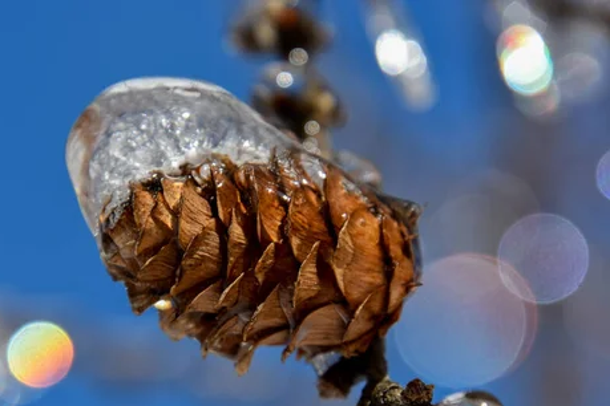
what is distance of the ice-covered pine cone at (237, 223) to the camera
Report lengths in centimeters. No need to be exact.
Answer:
Somewhere near 10 centimeters.
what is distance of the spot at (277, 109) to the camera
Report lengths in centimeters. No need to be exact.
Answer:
Somewhere near 13 centimeters.
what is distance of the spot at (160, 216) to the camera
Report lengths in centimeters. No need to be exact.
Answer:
Somewhere near 10 centimeters.
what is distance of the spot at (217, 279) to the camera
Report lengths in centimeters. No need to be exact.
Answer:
Somewhere near 11 centimeters.
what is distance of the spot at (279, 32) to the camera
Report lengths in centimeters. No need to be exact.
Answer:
Somewhere near 14 centimeters.
